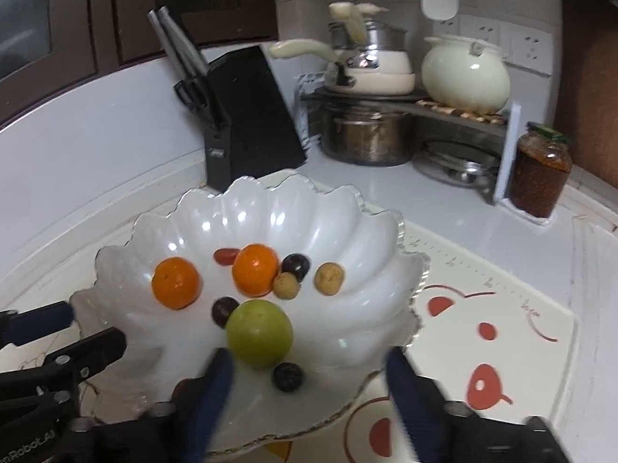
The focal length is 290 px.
**Which is the smaller physical object here, the green fruit at <258, 330> or the small dark round fruit at <287, 375>?**
the small dark round fruit

**Image-space vertical direction needed to move the small dark round fruit at <287, 375> onto the dark grape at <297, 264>: up or down?**
up

